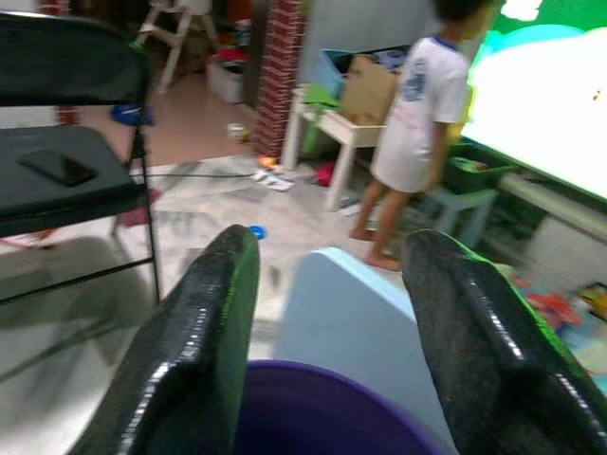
How far does point (53, 133) lie from the point of view of this shot, in cm? Answer in JSON.
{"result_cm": 102.6}
What depth does the camera see point (48, 423) at, in cm? Answer in JSON.
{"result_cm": 83.5}
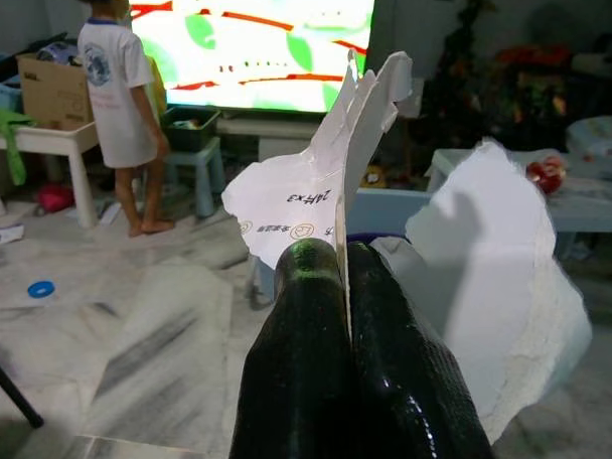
How far does point (256, 284) lie from the point of view of this shot, in cm? Answer in JSON.
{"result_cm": 147.9}
What depth does the camera see point (160, 371) at, in cm? Answer in JSON.
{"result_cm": 112.3}
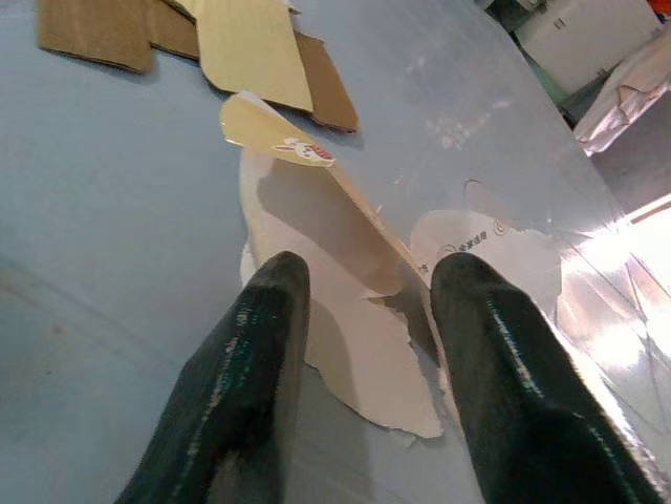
How far does point (305, 287) lie from the point of view of this shot, in cm? Answer in JSON.
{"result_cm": 10.6}
What depth does the camera see point (208, 212) at, in cm? Answer in JSON.
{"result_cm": 10.6}
